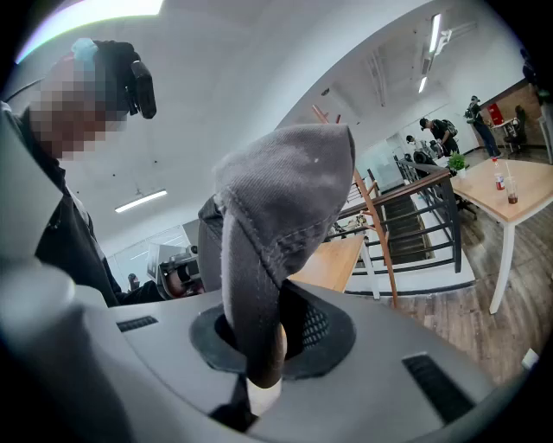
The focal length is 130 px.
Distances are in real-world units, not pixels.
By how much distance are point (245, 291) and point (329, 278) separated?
0.865m

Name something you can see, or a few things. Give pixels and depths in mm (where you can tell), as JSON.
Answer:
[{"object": "coat rack", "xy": [377, 223], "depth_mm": 572}, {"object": "cap", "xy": [284, 203], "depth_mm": 76}, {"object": "bottle", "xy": [499, 174]}, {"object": "railing", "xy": [416, 187]}]

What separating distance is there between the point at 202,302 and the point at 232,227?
0.176ft

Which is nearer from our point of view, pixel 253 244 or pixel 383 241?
pixel 253 244

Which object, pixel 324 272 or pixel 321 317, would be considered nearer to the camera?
pixel 321 317

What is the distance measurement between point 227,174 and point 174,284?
22.0 centimetres

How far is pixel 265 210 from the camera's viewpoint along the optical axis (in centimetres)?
7.3

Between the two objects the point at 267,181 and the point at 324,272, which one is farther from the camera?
the point at 324,272

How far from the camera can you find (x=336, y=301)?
69mm

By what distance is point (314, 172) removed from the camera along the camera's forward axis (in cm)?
8.4

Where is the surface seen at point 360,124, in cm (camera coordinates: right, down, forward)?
(287.0, -326.1, 345.4)

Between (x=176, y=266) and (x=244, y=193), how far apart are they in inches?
7.76

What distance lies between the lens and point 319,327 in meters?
0.062

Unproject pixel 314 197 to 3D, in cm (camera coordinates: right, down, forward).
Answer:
(2.4, -1.4, 8.3)

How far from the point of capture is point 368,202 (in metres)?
0.572

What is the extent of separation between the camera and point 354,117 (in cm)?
319.9

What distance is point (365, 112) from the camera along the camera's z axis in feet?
10.052

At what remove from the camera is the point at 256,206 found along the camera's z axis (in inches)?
2.75
